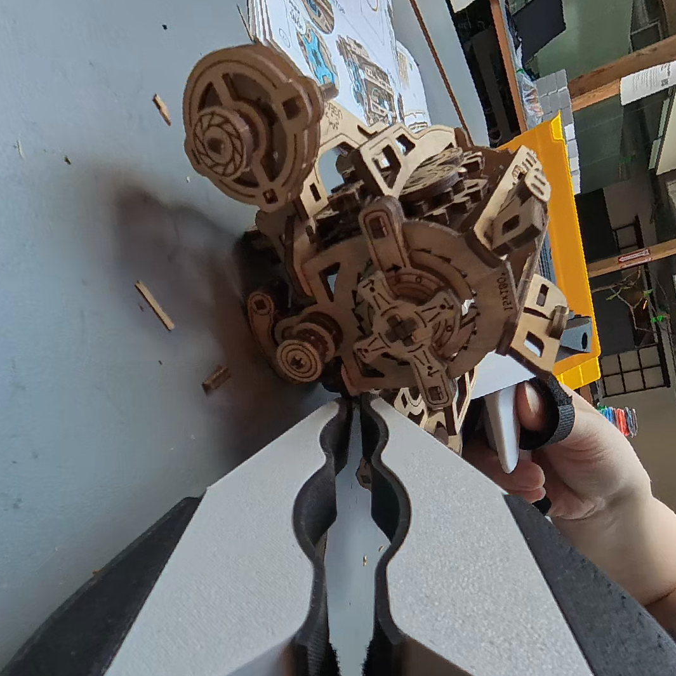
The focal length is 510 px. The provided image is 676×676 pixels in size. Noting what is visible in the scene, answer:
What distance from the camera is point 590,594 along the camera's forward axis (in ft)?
0.223

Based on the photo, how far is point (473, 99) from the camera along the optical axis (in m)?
0.819

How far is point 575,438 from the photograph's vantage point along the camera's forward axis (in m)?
0.248

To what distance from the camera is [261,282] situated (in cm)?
16.9

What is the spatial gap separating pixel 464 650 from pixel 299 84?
0.361ft

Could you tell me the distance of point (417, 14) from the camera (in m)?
0.526

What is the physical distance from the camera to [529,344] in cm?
13.1

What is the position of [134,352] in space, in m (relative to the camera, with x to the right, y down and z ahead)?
(-0.044, 0.005, 0.115)

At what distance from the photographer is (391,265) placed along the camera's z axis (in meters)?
0.124

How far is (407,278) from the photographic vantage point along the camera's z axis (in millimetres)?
124

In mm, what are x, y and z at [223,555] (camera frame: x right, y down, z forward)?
(-19, 36, 78)

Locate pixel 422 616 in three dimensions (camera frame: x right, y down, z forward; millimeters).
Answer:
(12, 40, 65)

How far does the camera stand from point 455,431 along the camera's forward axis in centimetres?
15.4

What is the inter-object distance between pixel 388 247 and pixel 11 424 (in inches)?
3.23
